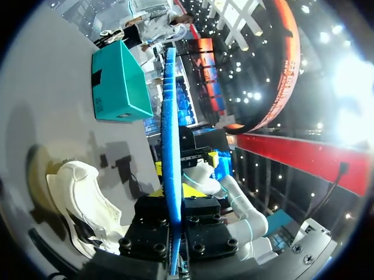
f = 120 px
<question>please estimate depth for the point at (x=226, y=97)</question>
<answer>567 centimeters.</answer>
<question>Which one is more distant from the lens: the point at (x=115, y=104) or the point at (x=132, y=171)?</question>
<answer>The point at (x=132, y=171).</answer>
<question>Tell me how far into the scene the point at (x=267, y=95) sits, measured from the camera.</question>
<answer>348 centimeters.</answer>
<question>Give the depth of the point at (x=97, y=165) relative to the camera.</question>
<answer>31 centimeters.</answer>
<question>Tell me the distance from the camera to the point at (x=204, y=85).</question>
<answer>558 centimeters.</answer>
